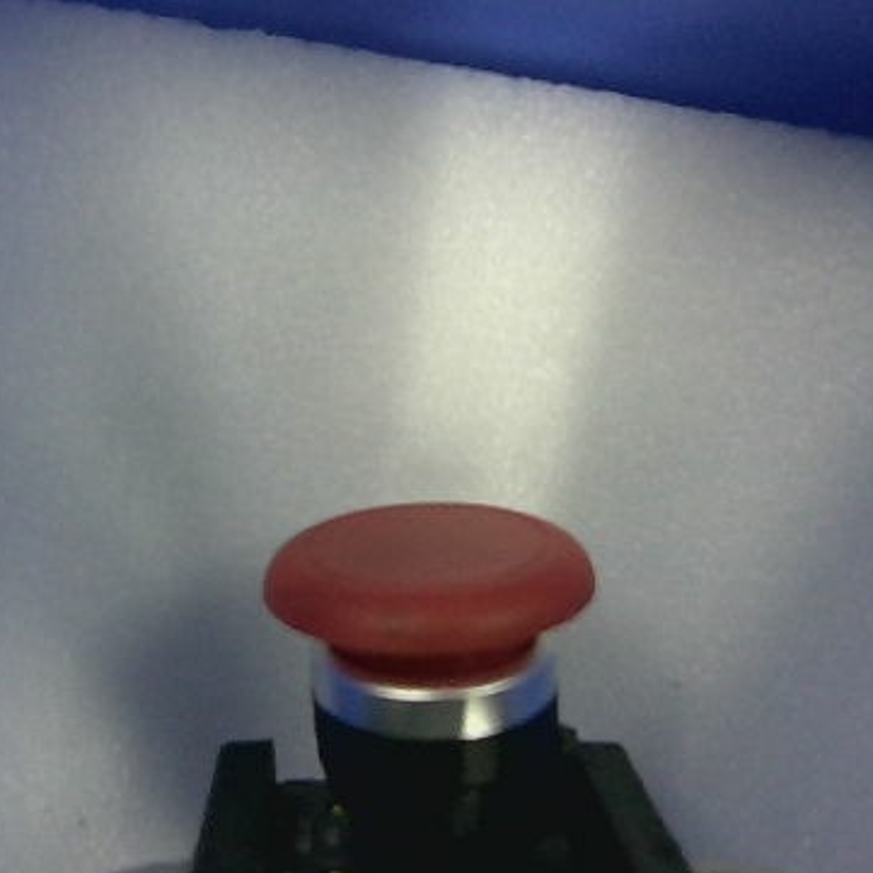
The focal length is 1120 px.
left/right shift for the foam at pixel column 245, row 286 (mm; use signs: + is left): +25
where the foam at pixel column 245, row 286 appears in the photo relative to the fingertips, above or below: above
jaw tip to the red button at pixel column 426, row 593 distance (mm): 48
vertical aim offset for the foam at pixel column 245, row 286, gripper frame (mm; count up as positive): +74
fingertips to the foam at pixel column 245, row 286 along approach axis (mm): 7
